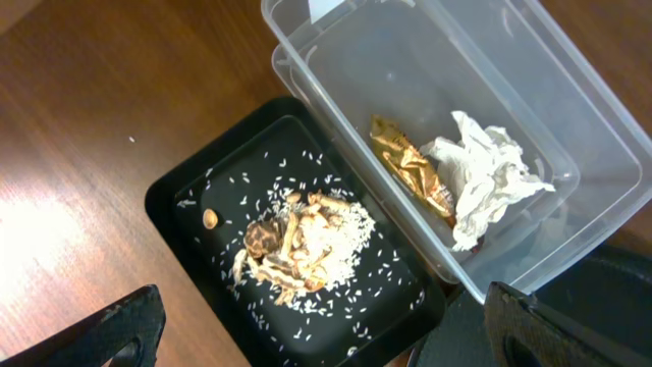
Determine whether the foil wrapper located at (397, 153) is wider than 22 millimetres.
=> yes
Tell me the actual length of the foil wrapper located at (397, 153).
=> My estimate is 125 millimetres.
